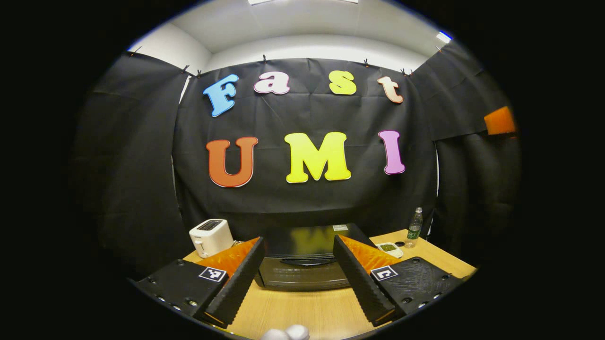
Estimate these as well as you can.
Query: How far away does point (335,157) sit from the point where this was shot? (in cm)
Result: 74.4cm
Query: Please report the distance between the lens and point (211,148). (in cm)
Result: 70.5cm
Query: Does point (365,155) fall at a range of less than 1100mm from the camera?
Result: yes
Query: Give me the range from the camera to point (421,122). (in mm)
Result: 739mm
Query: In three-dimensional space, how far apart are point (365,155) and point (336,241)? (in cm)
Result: 71.2cm
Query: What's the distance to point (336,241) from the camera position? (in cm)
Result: 13.9cm
